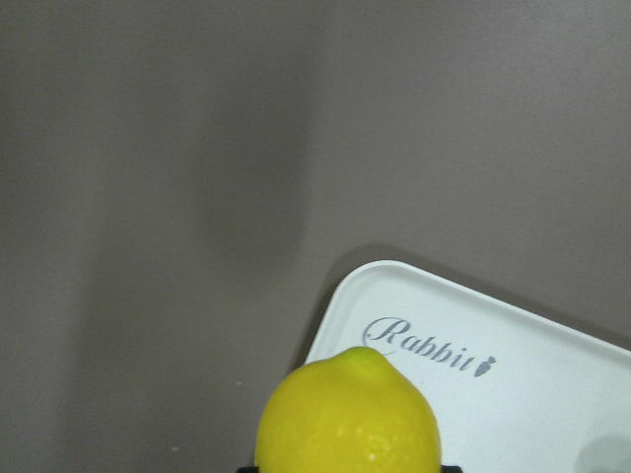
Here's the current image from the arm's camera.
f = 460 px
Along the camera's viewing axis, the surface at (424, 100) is 28.8 centimetres out.
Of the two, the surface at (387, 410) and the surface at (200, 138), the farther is the surface at (200, 138).
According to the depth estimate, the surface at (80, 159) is 29.2 centimetres from the camera.
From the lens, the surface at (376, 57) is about 28.6 centimetres away.
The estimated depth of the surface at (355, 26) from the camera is 28.4 centimetres.
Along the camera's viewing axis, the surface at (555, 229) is 29.6 centimetres out.
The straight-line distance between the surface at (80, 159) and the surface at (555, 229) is 30.8 centimetres.
